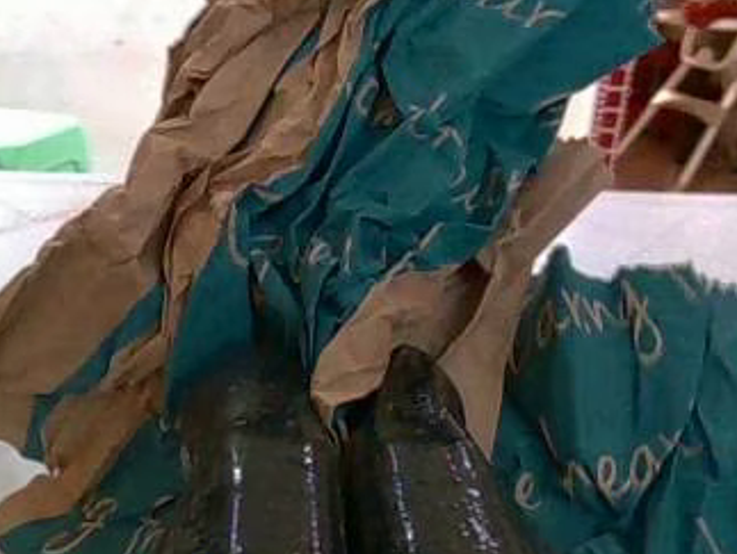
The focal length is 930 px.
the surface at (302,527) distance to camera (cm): 6.4
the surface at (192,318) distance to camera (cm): 10.1
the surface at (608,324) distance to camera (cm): 12.5
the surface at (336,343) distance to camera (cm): 9.9
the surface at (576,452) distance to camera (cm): 11.3
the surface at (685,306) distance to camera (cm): 12.6
